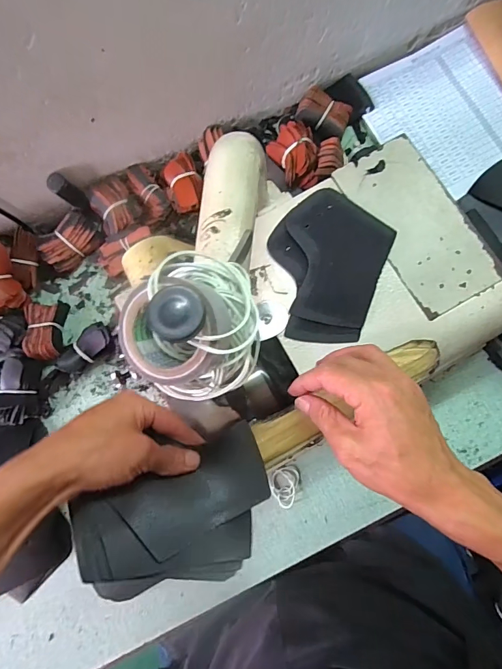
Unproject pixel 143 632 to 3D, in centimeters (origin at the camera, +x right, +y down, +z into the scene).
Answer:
(-12.3, 34.1, 45.3)

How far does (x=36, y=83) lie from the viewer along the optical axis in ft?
1.25

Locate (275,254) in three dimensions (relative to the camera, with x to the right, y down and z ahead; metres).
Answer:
(0.024, -0.078, 0.387)

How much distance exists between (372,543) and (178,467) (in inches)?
11.53

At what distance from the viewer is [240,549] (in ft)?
1.03

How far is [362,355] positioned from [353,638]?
0.26m

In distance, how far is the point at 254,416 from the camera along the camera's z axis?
0.36 m

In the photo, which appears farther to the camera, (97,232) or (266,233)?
(97,232)

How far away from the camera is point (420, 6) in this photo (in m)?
0.52

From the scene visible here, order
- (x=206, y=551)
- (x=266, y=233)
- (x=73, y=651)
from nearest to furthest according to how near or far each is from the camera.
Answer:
(x=206, y=551), (x=266, y=233), (x=73, y=651)

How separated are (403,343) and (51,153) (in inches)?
17.52

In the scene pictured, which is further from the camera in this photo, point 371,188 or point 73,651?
point 73,651

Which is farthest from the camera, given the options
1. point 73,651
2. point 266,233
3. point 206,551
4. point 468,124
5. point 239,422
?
point 468,124

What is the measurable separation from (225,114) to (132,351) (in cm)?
47.1

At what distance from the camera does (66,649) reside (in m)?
0.46

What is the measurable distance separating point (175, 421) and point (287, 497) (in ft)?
0.71

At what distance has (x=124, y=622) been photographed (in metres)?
0.46

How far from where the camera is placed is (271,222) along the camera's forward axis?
1.296ft

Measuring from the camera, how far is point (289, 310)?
0.38m

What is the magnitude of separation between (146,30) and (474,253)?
385mm

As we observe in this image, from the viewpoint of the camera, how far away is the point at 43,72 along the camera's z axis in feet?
1.22

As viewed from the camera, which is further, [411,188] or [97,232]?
[97,232]

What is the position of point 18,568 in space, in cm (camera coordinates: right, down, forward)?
(-27.2, 27.3, 46.2)
